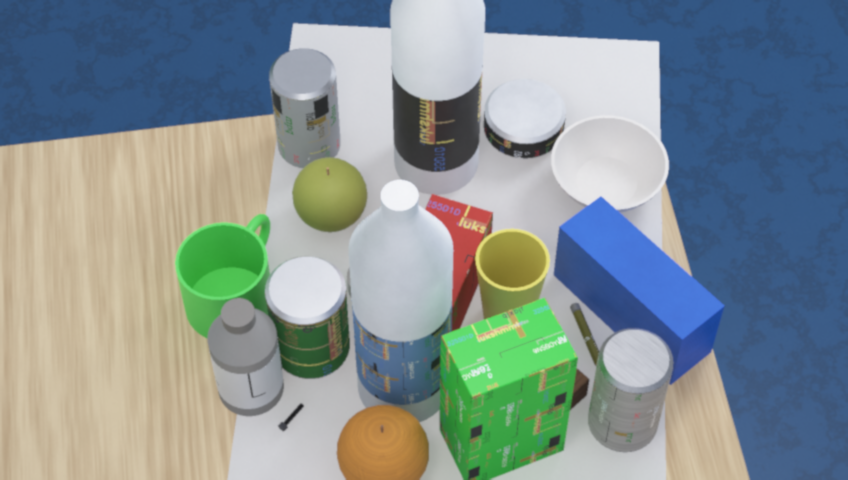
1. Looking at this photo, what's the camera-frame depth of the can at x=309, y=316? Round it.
Around 1.5 m
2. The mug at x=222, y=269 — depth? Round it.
Around 1.7 m
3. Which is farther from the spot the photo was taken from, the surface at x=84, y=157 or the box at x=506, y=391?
The surface at x=84, y=157
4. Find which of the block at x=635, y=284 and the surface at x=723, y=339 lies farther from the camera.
The surface at x=723, y=339
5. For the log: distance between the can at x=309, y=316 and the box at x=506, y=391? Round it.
Around 0.2 m
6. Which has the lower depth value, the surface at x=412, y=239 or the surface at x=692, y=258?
The surface at x=412, y=239
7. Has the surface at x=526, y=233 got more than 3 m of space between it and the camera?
No
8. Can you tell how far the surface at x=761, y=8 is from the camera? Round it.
Around 3.0 m
